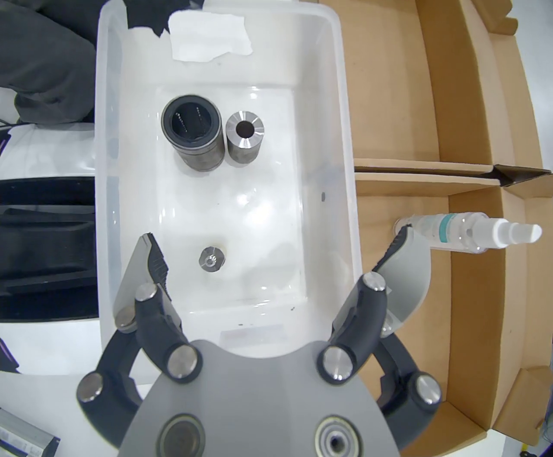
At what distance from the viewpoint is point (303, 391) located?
0.052m

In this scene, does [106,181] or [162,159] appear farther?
[162,159]

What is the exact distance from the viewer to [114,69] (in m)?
0.157

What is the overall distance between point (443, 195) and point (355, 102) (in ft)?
0.592

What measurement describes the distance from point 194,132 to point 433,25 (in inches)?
15.30

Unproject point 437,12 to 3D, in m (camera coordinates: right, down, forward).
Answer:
(0.248, -0.307, 0.268)

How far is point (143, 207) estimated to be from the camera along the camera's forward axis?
23.4cm

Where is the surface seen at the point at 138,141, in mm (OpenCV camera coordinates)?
(-155, -91, 236)

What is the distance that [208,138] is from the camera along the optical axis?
0.179 m

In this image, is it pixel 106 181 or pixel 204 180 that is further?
pixel 204 180

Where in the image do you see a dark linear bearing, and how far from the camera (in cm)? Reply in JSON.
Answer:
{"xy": [194, 130], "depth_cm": 22.4}

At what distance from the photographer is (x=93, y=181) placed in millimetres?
437

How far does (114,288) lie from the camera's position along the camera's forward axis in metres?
0.147

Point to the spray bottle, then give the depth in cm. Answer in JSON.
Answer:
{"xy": [465, 232], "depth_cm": 18.5}

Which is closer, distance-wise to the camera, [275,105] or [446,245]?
[446,245]

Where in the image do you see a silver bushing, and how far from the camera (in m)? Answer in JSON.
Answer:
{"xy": [244, 135], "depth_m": 0.217}

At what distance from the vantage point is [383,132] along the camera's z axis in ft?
0.917

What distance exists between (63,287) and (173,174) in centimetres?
53.1

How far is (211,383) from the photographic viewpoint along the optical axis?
0.174ft

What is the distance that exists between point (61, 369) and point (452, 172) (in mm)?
799
